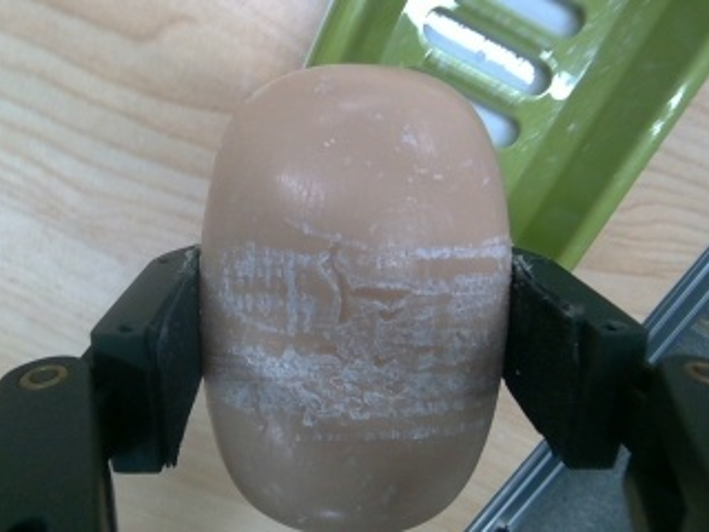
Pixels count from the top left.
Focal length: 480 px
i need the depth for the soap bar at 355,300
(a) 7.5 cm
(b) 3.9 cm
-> a
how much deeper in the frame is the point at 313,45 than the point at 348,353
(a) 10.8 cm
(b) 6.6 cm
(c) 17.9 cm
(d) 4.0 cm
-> b
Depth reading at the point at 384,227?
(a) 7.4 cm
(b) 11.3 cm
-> a
